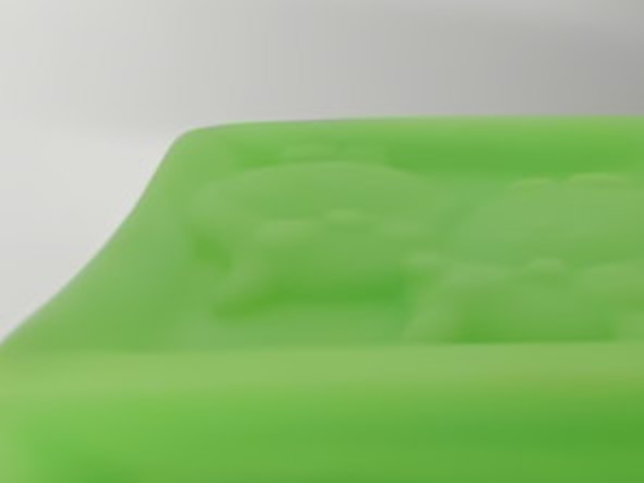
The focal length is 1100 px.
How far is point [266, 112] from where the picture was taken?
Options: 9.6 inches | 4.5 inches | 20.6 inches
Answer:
9.6 inches
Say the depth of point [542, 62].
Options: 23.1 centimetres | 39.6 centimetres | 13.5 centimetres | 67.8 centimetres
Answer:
23.1 centimetres
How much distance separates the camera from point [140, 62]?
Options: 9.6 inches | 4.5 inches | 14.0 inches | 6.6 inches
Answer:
9.6 inches
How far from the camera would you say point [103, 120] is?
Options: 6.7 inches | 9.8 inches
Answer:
9.8 inches
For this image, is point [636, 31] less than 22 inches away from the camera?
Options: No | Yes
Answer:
Yes
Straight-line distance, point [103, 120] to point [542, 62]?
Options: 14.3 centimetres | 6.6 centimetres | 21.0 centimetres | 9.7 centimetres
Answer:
9.7 centimetres
